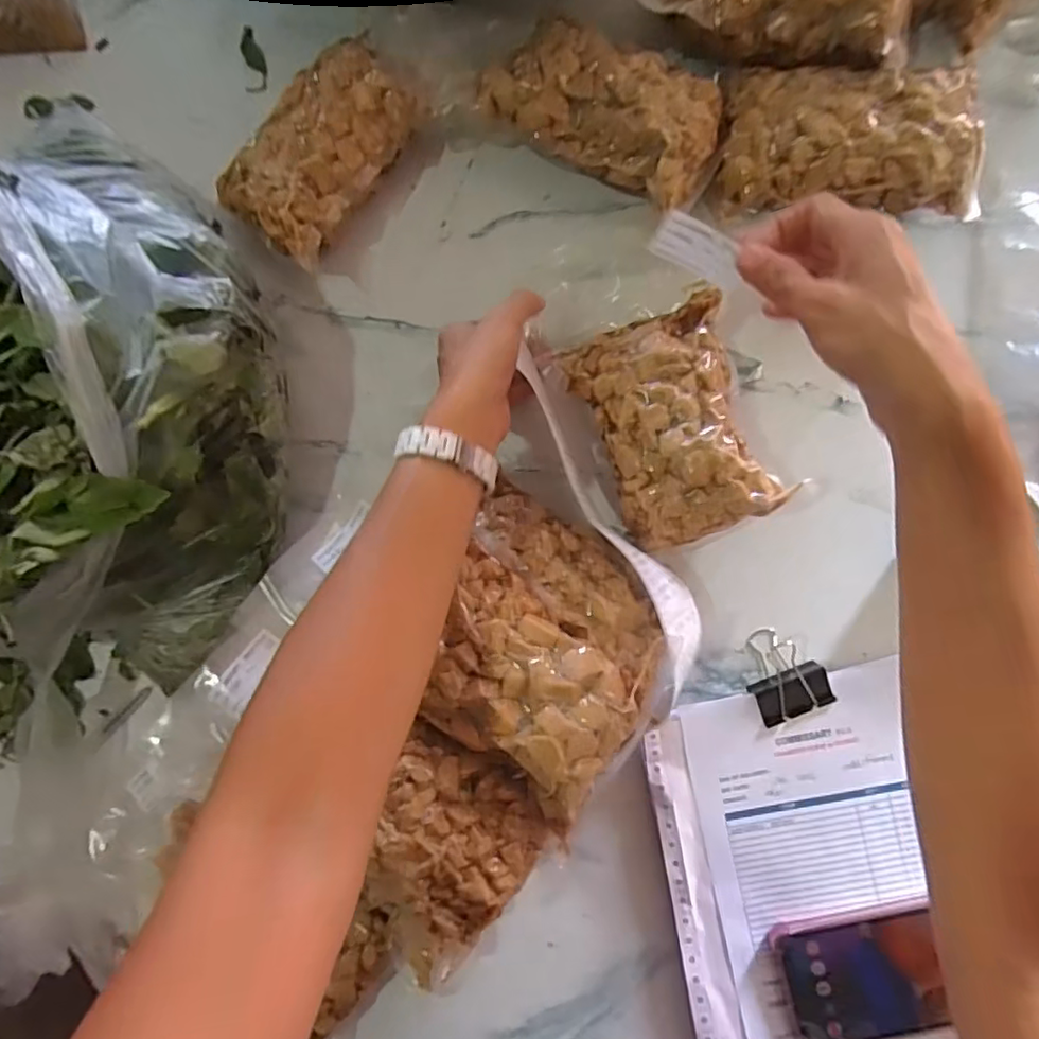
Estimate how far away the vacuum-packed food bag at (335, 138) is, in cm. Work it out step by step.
Opposite edges: (387, 67), (258, 229)
Actual size: about 14.9 cm
Size in the image = sqrt((387 - 258)^2 + (229 - 67)^2) = 207 px
Focal length: about 640 px
Distance = focal length * actual size / size in the image = 640 * 14.9 / 207 = 46.1 cm
